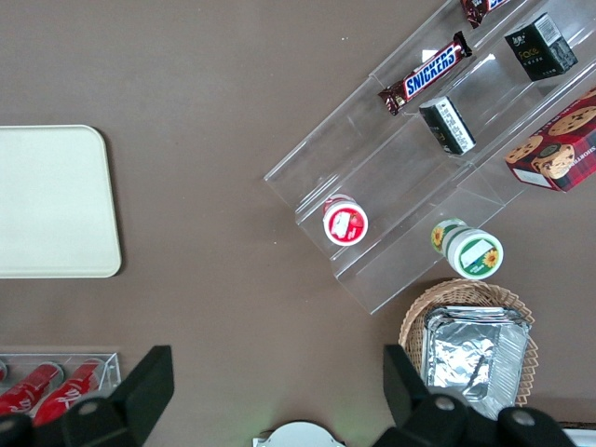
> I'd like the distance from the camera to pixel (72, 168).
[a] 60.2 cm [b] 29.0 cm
a
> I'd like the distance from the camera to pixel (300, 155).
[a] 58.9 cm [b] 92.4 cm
a
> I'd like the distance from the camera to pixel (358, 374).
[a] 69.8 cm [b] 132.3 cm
a
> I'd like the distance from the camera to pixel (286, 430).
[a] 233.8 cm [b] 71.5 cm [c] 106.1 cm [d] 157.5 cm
b
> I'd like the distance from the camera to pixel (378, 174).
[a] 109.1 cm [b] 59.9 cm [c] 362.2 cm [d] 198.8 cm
b
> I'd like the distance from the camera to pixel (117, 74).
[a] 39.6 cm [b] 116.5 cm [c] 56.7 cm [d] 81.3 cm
c
